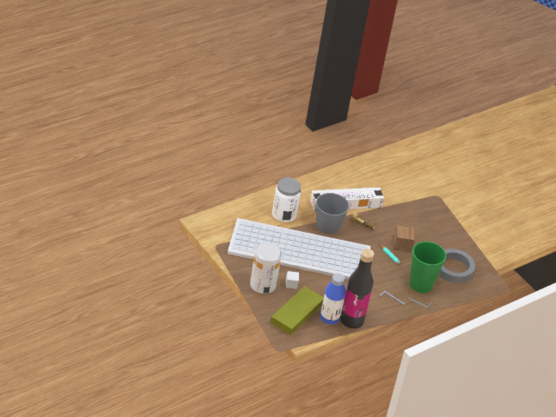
the cup located at [330, 212] further than 9 m from cam
Yes or no?
no
Tell me the distance from the viewpoint to pixel [468, 255].
3.82 m
Is the gap between the camera and the block located at [404, 239] smaller than 2 m? Yes or no?
no
For this image, determine the depth of the bottle located at [358, 292].
3.52 m
ok so pixel [538, 98] and pixel [297, 257], which one is further away from the camera in this shot
pixel [538, 98]
How far from the camera would you say the box located at [354, 197] is?
3.92 m
Compute the depth of pixel [332, 209] in camera coordinates.
3.88 m
Find the distance between pixel [491, 286] and the camera.
3.78 m
